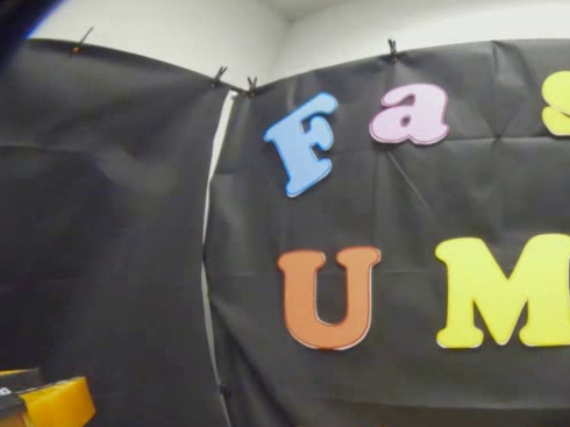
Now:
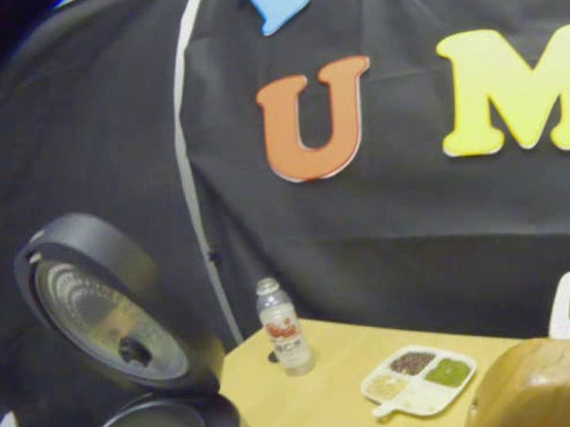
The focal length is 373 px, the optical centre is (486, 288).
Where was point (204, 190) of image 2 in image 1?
[223, 332]
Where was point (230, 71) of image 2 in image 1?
[254, 220]
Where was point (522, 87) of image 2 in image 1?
[499, 294]
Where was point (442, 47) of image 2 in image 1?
[440, 250]
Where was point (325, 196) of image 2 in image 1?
[336, 363]
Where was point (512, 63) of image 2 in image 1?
[492, 272]
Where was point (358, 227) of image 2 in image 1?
[363, 392]
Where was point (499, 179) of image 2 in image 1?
[479, 365]
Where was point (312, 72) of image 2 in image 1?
[330, 252]
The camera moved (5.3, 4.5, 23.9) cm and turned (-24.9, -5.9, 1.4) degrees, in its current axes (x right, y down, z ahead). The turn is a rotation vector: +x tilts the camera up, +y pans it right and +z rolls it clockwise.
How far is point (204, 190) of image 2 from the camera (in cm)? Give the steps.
Same point in image 1: (223, 332)
Lens distortion: too large to triangulate
Depth by eye ≈ 78.3 cm
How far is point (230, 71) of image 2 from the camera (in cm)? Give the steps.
Same point in image 1: (254, 220)
Lens distortion: too large to triangulate
Depth by eye ≈ 64.7 cm
